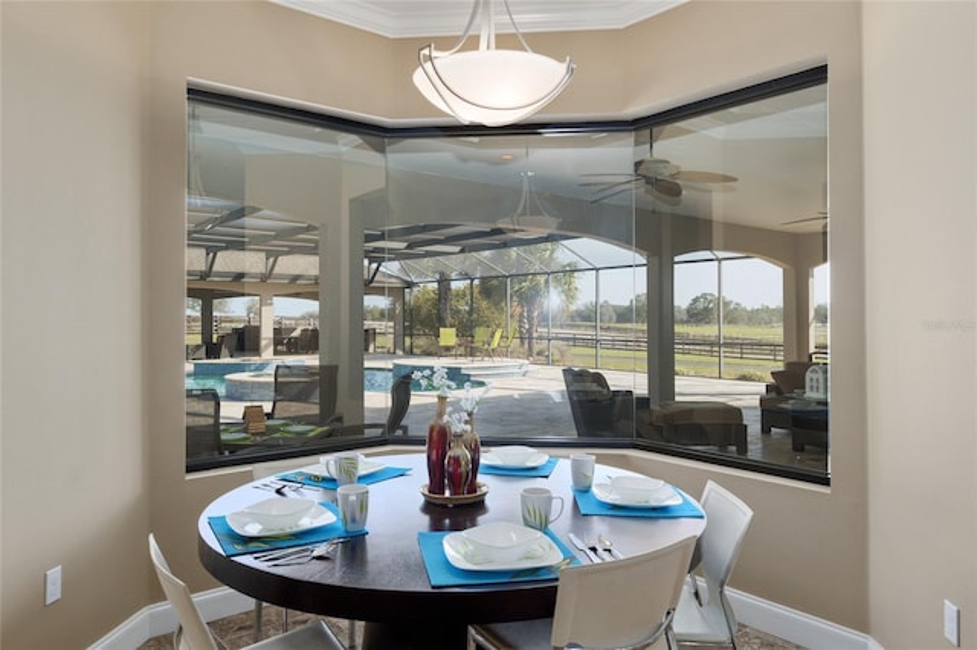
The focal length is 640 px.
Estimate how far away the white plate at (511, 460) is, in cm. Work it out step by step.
Edge pixels: (481, 459), (549, 458)
Physical size ≈ 27.8 cm
Apparent size = √((549 - 481)² + (459 - 458)²) = 68 px
Distance = focal length × physical size / apparent size = 640 × 27.8 / 68 = 261.6 cm
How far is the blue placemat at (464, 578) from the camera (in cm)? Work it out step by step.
Edge pixels: (422, 561), (578, 560)
Physical size ≈ 37.6 cm
Apparent size = √((578 - 422)² + (561 - 560)²) = 156 px
Distance = focal length × physical size / apparent size = 640 × 37.6 / 156 = 154.3 cm
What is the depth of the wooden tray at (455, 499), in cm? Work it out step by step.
Edge pixels: (421, 494), (488, 492)
Physical size ≈ 22.4 cm
Apparent size = √((488 - 421)² + (494 - 492)²) = 67 px
Distance = focal length × physical size / apparent size = 640 × 22.4 / 67 = 214.0 cm
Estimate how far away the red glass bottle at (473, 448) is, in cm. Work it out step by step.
Edge pixels: (468, 412), (476, 492)
Physical size ≈ 26.8 cm
Apparent size = √((476 - 468)² + (492 - 412)²) = 80 px
Distance = focal length × physical size / apparent size = 640 × 26.8 / 80 = 214.4 cm
